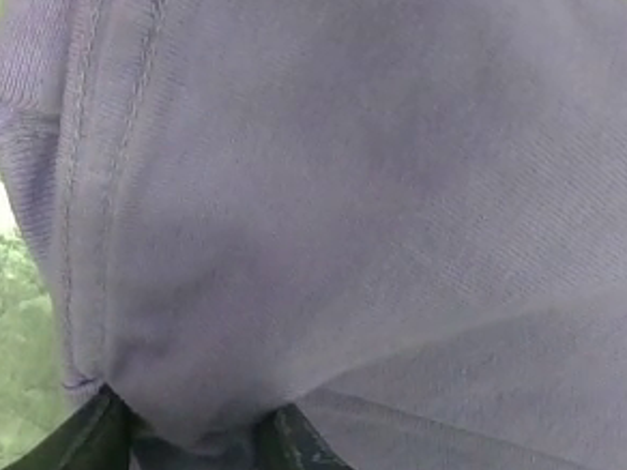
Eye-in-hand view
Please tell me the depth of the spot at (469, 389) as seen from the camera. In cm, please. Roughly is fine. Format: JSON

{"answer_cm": 16}

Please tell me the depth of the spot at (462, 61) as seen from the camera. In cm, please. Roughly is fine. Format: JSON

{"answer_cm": 13}

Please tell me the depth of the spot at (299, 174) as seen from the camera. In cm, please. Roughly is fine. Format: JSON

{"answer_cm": 14}

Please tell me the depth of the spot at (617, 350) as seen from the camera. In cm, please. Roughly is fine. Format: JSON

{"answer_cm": 16}

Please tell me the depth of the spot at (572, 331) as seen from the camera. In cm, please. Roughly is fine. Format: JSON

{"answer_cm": 15}

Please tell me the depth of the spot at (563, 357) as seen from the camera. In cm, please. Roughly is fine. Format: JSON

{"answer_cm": 16}

